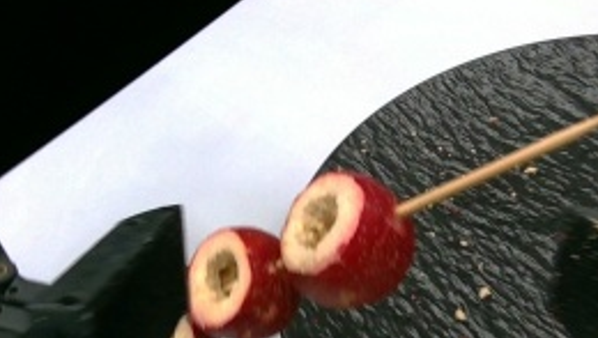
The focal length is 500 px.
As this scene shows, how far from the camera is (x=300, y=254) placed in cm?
9.6

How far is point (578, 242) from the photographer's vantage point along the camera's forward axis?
83mm

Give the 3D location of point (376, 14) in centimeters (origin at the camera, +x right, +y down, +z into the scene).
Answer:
(5.9, -11.5, 38.3)

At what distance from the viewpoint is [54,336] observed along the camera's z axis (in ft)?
0.21

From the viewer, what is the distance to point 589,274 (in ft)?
0.26

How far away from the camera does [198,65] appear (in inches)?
17.98

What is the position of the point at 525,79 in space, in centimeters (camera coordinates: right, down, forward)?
(10.4, -4.1, 22.6)

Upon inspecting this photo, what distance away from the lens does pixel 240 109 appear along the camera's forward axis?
0.37 metres

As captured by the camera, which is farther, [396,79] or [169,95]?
[169,95]

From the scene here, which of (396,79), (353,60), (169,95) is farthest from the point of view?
(169,95)

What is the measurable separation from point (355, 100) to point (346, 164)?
8.8cm

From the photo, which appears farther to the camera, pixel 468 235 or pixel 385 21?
pixel 385 21

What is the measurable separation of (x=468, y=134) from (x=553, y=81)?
0.143 ft

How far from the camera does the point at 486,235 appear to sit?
18.6cm

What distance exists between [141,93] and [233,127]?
154mm

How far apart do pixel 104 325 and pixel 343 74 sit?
290mm

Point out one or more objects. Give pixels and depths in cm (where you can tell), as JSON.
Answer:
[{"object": "top fruit", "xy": [348, 237], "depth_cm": 9.0}, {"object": "skewer", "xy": [511, 164]}]

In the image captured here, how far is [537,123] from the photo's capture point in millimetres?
212
